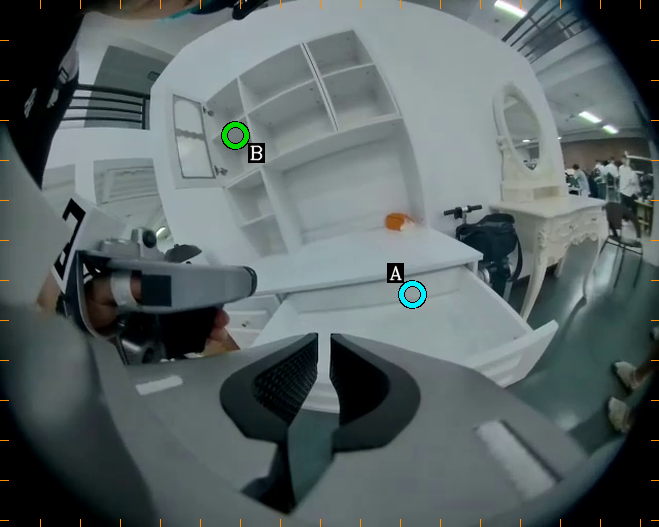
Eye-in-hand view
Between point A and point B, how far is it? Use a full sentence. A string stretched from point B to point A would measure 47.6 inches.
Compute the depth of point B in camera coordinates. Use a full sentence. Point B is at a depth of 27.5 inches.
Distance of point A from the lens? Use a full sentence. From the viewpoint of this photo, point A is 16.5 inches away.
